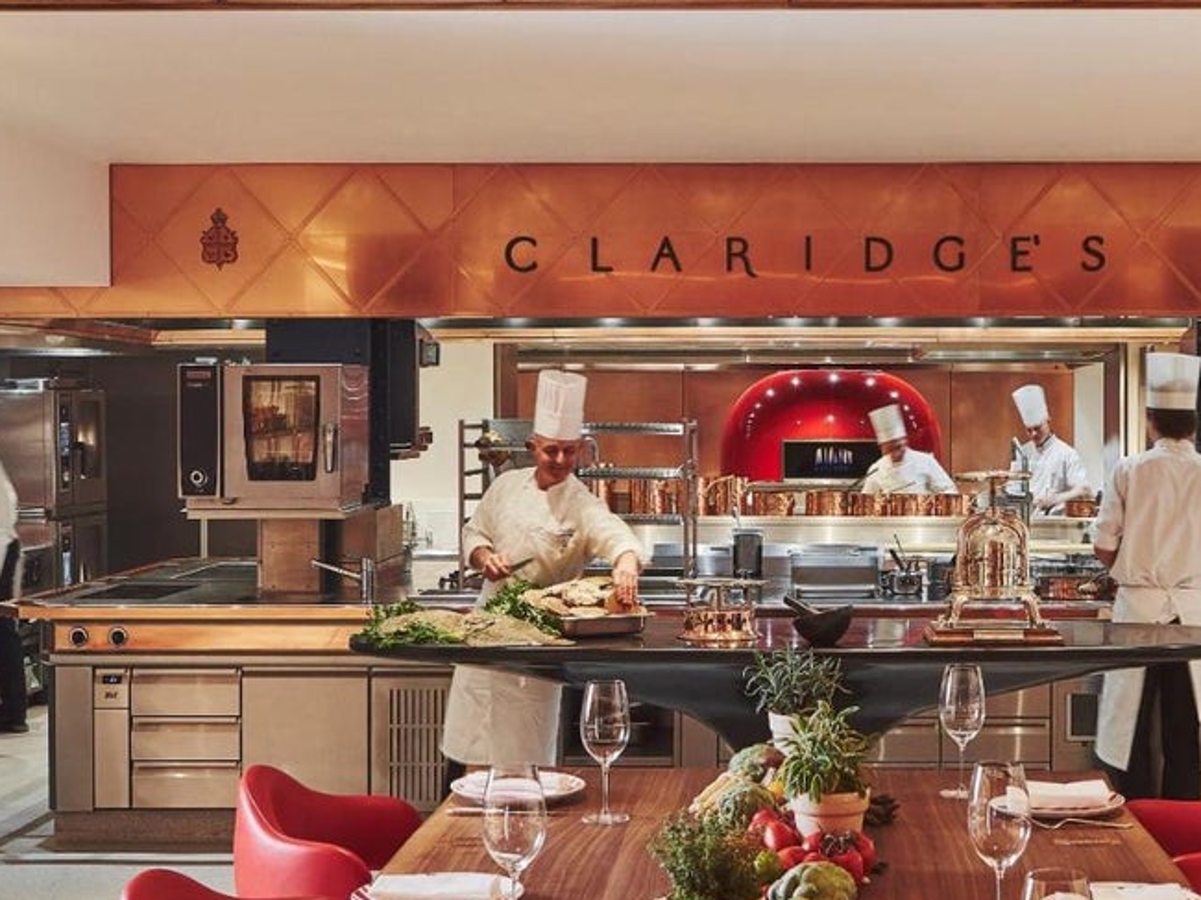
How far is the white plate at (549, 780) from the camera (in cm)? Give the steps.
Endpoints: (449, 786), (586, 786)
Physical size: about 31.5 cm
Size in pixels = 586 - 449 = 137 px
Focal length: about 1840 px
Depth = focal length * physical size / size in pixels = 1840 * 31.5 / 137 = 423.1 cm
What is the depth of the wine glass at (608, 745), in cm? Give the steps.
Endpoints: (605, 680), (605, 825)
Physical size: about 29.2 cm
Size in pixels = 825 - 680 = 145 px
Depth = focal length * physical size / size in pixels = 1840 * 29.2 / 145 = 370.5 cm
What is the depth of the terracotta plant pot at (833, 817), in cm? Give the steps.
Endpoints: (788, 807), (869, 801)
Physical size: about 14.9 cm
Size in pixels = sqrt((869 - 788)^2 + (807 - 801)^2) = 81 px
Depth = focal length * physical size / size in pixels = 1840 * 14.9 / 81 = 338.5 cm
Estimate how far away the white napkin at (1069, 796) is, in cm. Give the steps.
Endpoints: (1028, 801), (1121, 799)
Physical size: about 21.0 cm
Size in pixels = sqrt((1121 - 1028)^2 + (801 - 799)^2) = 93 px
Depth = focal length * physical size / size in pixels = 1840 * 21.0 / 93 = 415.5 cm
